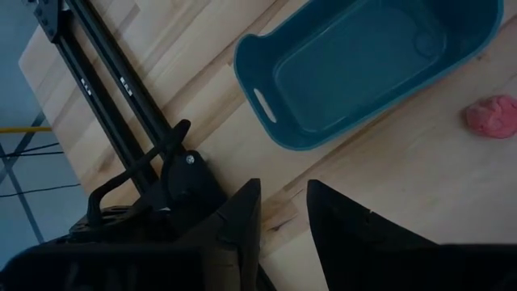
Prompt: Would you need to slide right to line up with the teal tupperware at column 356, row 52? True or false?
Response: true

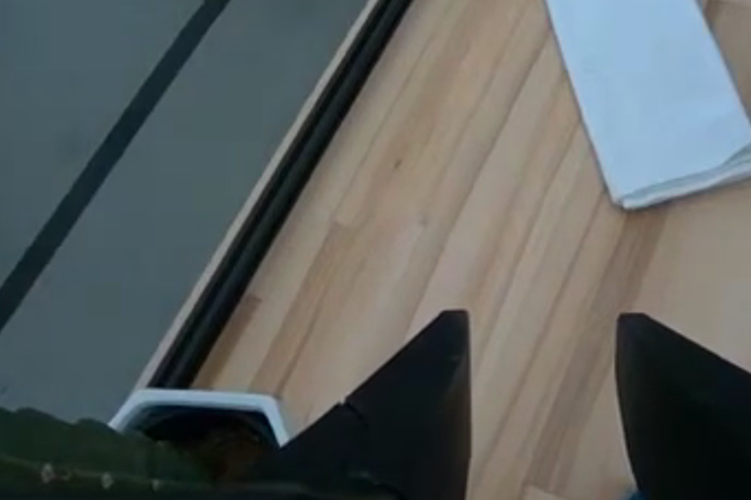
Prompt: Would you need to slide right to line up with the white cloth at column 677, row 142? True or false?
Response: true

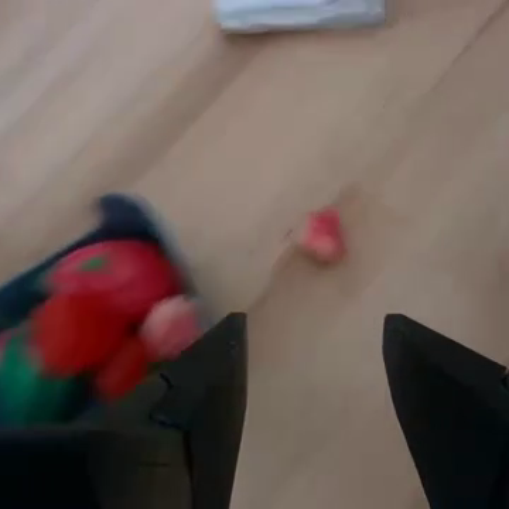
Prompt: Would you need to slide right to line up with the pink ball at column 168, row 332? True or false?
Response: false

